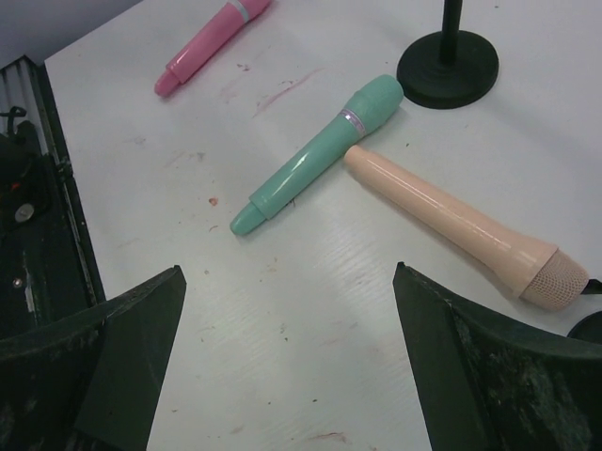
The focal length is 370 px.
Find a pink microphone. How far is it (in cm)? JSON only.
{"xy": [201, 51], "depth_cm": 52.1}
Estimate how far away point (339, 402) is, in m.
0.31
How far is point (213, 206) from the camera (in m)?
0.43
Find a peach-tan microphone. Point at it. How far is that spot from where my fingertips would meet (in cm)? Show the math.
Where the fingertips would meet: pixel (288, 276), depth: about 14.9 cm
Peach-tan microphone: pixel (542, 276), depth: about 27.0 cm
Forward = object depth - fingertip depth = 27.0 - 14.9 = 12.1 cm
Right of the fingertips: about 18.2 cm
Down from the fingertips: about 1.7 cm
Distance = sqrt(forward^2 + right^2 + down^2) = sqrt(12.1^2 + 18.2^2 + 1.7^2) = 21.9 cm
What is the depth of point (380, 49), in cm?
46.9
